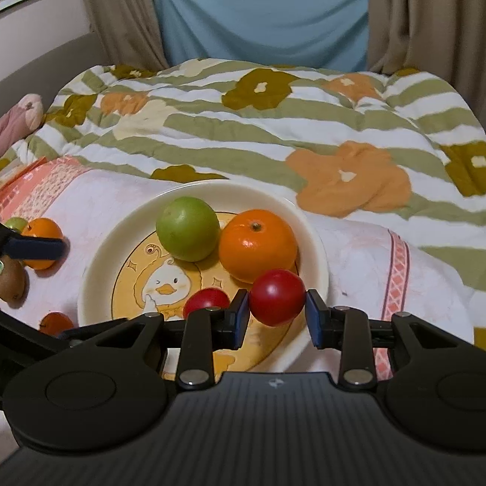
By true physical size, the smaller of the rounder red fruit at [276, 299] and the green fruit at [188, 230] is the rounder red fruit.
In this photo, the way the cream plate at [131, 258] must go, left or right, to reach the rounder red fruit at [276, 299] is right.
Horizontally in the image, the rounder red fruit at [276, 299] is, relative to the green fruit at [188, 230], to the right.
Along the camera's depth axis, the rounder red fruit at [276, 299] relative to the cream plate at [131, 258] is closer.
toward the rounder red fruit at [276, 299], the camera-relative depth direction for the green fruit at [188, 230]: closer
